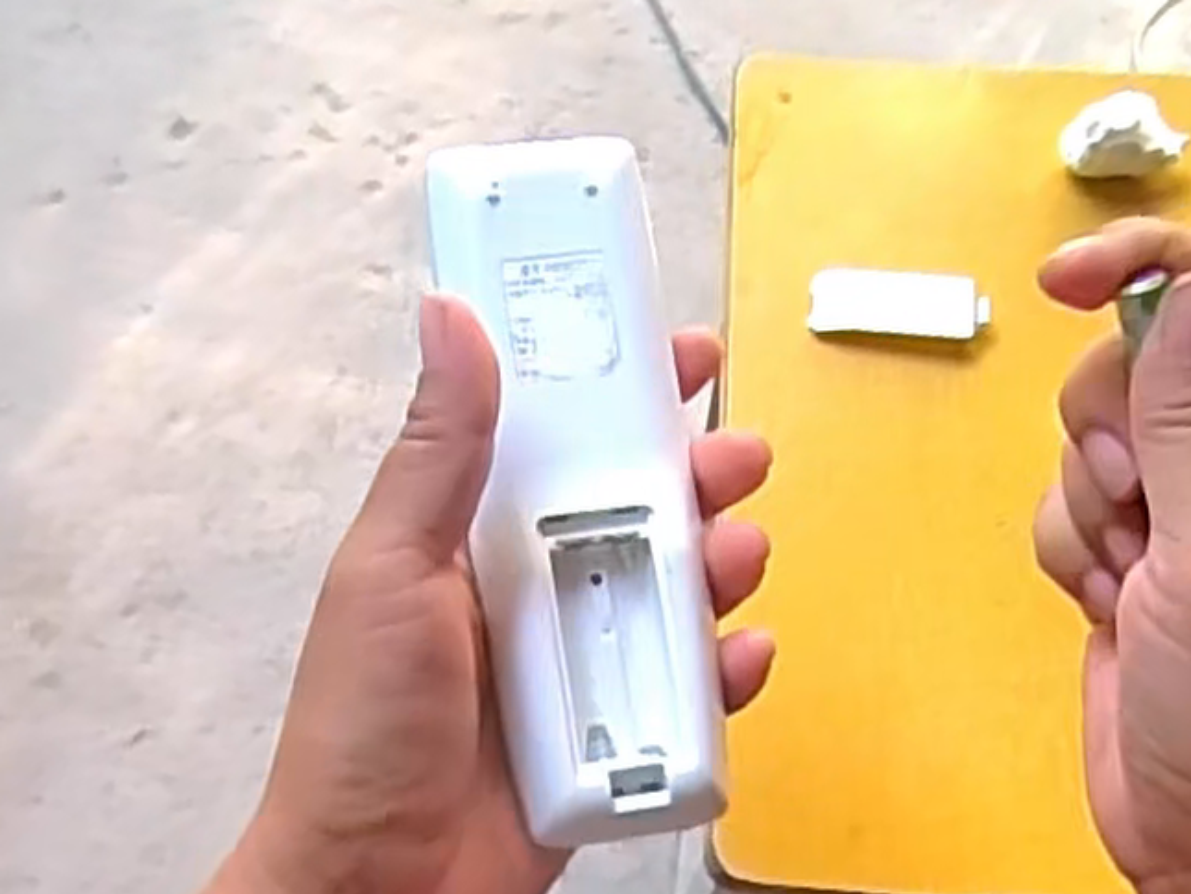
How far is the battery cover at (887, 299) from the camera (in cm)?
49.2
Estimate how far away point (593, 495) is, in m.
0.295
